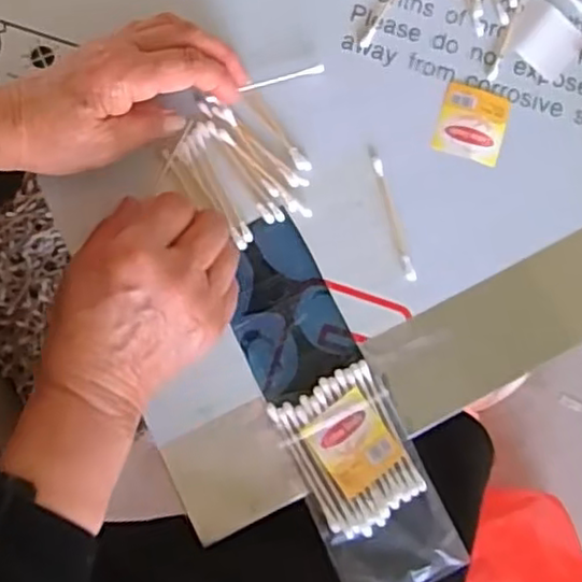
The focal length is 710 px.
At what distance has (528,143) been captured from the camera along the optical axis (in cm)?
42.5

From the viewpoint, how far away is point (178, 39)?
361 mm

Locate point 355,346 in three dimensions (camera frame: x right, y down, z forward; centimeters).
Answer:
(3.6, 2.9, 41.6)

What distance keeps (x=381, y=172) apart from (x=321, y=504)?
0.19m

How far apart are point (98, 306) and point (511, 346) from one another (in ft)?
0.77

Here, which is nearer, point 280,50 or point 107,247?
point 107,247

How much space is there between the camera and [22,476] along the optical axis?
1.071 feet

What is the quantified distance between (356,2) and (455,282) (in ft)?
0.59

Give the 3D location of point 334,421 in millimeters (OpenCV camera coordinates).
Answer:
(23, 68, 409)

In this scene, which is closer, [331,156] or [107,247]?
[107,247]

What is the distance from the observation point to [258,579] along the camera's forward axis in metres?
0.39

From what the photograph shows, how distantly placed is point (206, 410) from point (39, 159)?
6.59 inches

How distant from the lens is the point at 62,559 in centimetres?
33.0

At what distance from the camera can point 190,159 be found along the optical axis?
407 millimetres

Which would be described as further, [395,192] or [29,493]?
[395,192]

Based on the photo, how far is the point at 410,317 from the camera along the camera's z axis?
420mm

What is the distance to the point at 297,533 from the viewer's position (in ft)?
1.35

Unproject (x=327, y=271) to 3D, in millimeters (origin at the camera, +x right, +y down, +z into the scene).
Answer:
(21, -13, 418)

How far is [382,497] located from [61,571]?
167 millimetres

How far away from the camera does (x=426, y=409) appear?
41.8 cm
